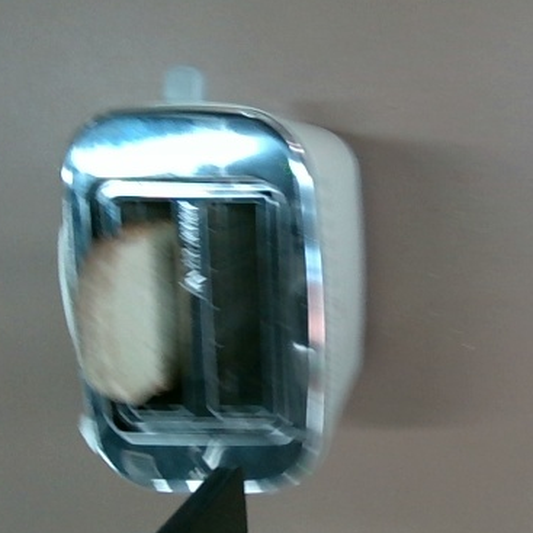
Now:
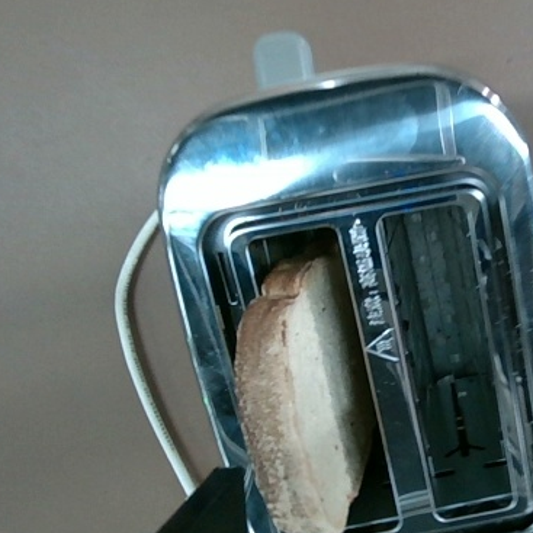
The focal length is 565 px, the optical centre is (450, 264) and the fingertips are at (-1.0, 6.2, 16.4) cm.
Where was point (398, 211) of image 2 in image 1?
[220, 200]
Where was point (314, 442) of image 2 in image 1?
[125, 335]
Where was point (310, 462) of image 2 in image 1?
[115, 345]
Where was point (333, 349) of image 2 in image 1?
[166, 284]
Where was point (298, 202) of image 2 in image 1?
[152, 180]
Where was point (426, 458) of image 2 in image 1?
[211, 369]
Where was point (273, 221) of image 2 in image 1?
[135, 190]
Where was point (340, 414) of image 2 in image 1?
[163, 329]
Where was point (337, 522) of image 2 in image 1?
[133, 393]
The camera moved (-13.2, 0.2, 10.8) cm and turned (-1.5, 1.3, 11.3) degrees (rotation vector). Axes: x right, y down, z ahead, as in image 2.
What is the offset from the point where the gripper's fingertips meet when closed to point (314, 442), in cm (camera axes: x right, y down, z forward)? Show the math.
Same point in image 1: (125, 335)
Lens distortion: small
With the camera's turn undone = (125, 335) rotated by (1.5, -1.3, -11.3) degrees = (128, 385)
Disparity in x = 128 - 314 = -186 px
Pixels from centre = 128 - 450 = -322 px
Depth = (focal length * move right - pixels from centre * move ahead) / disparity = (565 * (-13.2) - (-322) * 10.8) / (-186) = (-7458 - (-3477.6)) / (-186) = -3980.4 / (-186) = 21.4 cm
Right of the camera = (x - centre x) * depth / focal length = (314 - 450) * 21.4 / 565 = -5.2 cm
Down from the camera = (y - centre y) * depth / focal length = (442 - 264) * 21.4 / 565 = 6.7 cm
From the fingertips = (right, down, depth) - fingertips = (-5.2, 6.7, 21.4) - (-1.0, 6.2, 16.4) = (-4.2, 0.5, 5.0) cm
Between the fingers? no
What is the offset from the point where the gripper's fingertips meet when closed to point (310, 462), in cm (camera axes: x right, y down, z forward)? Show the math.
Same point in image 1: (115, 345)
Lens distortion: small
With the camera's turn undone = (115, 345) rotated by (1.5, -1.3, -11.3) degrees = (120, 397)
Disparity in x = 120 - 310 = -190 px
Pixels from centre = 120 - 450 = -330 px
Depth = (focal length * move right - pixels from centre * move ahead) / disparity = (565 * (-13.2) - (-330) * 10.8) / (-190) = (-7458 - (-3564)) / (-190) = -3894 / (-190) = 20.5 cm
Right of the camera = (x - centre x) * depth / focal length = (310 - 450) * 20.5 / 565 = -5.1 cm
Down from the camera = (y - centre y) * depth / focal length = (462 - 264) * 20.5 / 565 = 7.2 cm
From the fingertips = (right, down, depth) - fingertips = (-5.1, 7.2, 20.5) - (-1.0, 6.2, 16.4) = (-4.1, 1.0, 4.1) cm
Between the fingers? no
